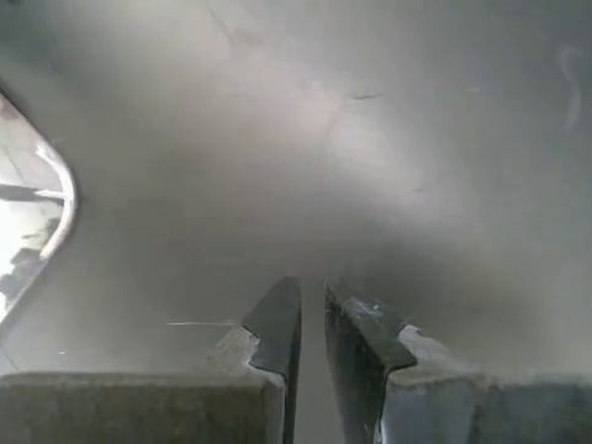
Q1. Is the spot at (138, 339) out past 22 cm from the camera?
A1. No

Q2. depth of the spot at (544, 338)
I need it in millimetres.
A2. Around 142 mm.

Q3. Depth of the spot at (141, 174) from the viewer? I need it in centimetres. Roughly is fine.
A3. 18 cm or so.

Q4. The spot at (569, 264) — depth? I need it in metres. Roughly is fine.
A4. Around 0.14 m.

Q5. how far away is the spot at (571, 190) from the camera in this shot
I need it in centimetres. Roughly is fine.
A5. It's 14 cm away.

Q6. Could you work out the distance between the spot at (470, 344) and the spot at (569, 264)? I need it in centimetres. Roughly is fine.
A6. They're about 4 cm apart.

